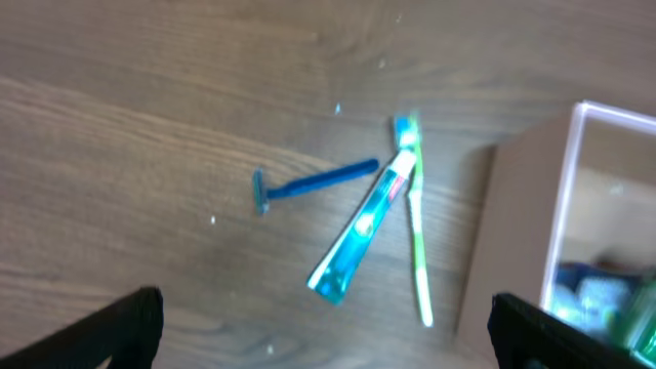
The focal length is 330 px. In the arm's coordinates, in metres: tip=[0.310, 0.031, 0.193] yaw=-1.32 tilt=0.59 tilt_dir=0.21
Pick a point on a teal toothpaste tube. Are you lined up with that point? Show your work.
Teal toothpaste tube: pixel (329, 281)
Spot straight below the gripper: (321, 254)
Gap right in the picture ~ 0.007 m
Gap up in the picture ~ -0.022 m
Picture right, in the arm's axes = (cos(yaw), sin(yaw)) = (cos(-1.32), sin(-1.32)) = (0.248, -0.969)
Picture up, in the arm's axes = (-sin(yaw), cos(yaw)) = (0.969, 0.248)
Move = gap right * picture right + gap up * picture up = 0.007 * (0.248, -0.969) + (-0.022) * (0.969, 0.248) = (-0.020, -0.012) m
New position = tip + move = (0.310, 0.031) + (-0.020, -0.012) = (0.290, 0.019) m
Distance to move = sqrt((-0.020)**2 + (-0.012)**2) = 0.023 m
Lined up (within 0.02 m)? 0.023 >= 0.02, so no
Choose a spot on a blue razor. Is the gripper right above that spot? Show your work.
Blue razor: pixel (320, 180)
Spot straight below the gripper: (321, 254)
Gap right in the picture ~ -0.003 m
Gap up in the picture ~ 0.066 m
Picture right, in the arm's axes = (cos(yaw), sin(yaw)) = (cos(-1.32), sin(-1.32)) = (0.248, -0.969)
Picture up, in the arm's axes = (-sin(yaw), cos(yaw)) = (0.969, 0.248)
Move = gap right * picture right + gap up * picture up = -0.003 * (0.248, -0.969) + 0.066 * (0.969, 0.248) = (0.063, 0.019) m
New position = tip + move = (0.310, 0.031) + (0.063, 0.019) = (0.373, 0.050) m
Distance to move = sqrt(0.063**2 + 0.019**2) = 0.066 m
Lined up (within 0.02 m)? 0.066 >= 0.02, so no
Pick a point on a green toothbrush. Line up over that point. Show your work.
Green toothbrush: pixel (406, 123)
Spot straight below the gripper: (321, 254)
Gap right in the picture ~ 0.076 m
Gap up in the picture ~ 0.120 m
Picture right, in the arm's axes = (cos(yaw), sin(yaw)) = (cos(-1.32), sin(-1.32)) = (0.248, -0.969)
Picture up, in the arm's axes = (-sin(yaw), cos(yaw)) = (0.969, 0.248)
Move = gap right * picture right + gap up * picture up = 0.076 * (0.248, -0.969) + 0.120 * (0.969, 0.248) = (0.135, -0.044) m
New position = tip + move = (0.310, 0.031) + (0.135, -0.044) = (0.445, -0.013) m
Distance to move = sqrt(0.135**2 + (-0.044)**2) = 0.142 m
Already lined up (within 0.02 m)? 0.142 >= 0.02, so no
